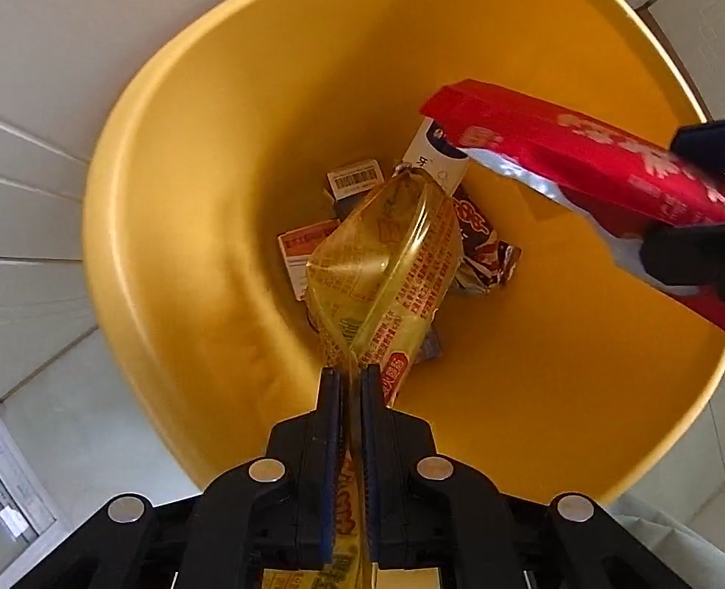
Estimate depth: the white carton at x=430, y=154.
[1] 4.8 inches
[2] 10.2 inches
2
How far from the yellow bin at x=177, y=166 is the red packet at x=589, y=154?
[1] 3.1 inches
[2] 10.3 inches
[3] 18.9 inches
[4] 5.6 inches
4
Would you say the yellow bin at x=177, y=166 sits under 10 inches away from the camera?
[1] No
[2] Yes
2
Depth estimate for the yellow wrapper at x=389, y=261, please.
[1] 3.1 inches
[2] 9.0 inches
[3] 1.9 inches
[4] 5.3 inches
4
